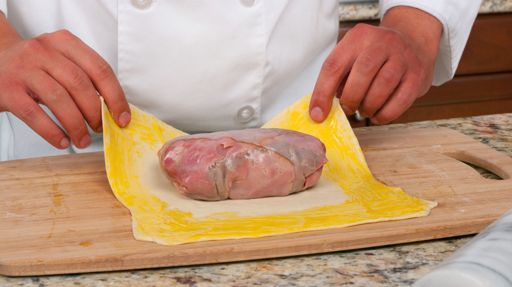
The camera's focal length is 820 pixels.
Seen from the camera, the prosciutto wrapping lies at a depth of 71.9 cm.
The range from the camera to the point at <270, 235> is 62.4 cm.
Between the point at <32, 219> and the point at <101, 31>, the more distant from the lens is the point at <101, 31>.
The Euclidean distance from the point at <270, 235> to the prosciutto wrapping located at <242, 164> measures 11.0 cm.
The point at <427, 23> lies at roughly 86.4 cm from the camera.
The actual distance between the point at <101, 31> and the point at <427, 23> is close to 33.9 cm.
